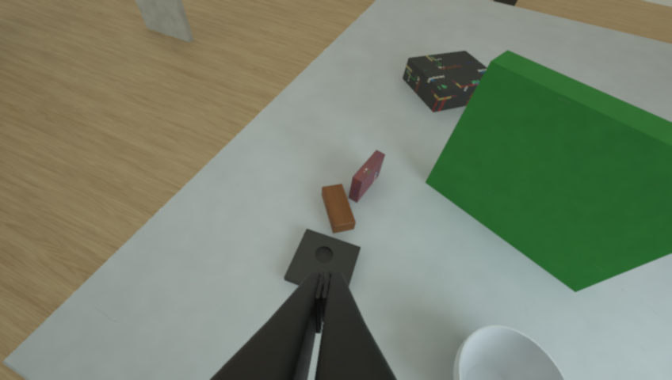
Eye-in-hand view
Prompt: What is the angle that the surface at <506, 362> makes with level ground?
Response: Approximately 49 degrees

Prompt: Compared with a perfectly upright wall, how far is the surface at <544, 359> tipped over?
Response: Approximately 7 degrees

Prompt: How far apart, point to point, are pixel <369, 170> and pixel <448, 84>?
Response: Approximately 25.2 centimeters

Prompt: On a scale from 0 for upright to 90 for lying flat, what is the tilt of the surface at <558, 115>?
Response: Approximately 0 degrees

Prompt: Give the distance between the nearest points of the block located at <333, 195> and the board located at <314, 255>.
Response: Approximately 0.9 centimeters

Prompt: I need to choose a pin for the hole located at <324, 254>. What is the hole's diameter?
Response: Approximately 1.9 centimeters

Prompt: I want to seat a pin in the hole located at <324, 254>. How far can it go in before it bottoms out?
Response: Approximately 0.6 centimeters

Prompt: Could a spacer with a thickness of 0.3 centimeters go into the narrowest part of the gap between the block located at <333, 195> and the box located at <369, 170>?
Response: Yes

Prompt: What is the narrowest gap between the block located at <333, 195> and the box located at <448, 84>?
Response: Approximately 24.3 centimeters

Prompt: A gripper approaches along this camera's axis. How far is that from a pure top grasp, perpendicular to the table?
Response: Approximately 37 degrees

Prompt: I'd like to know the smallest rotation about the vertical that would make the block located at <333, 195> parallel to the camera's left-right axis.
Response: Approximately 75 degrees

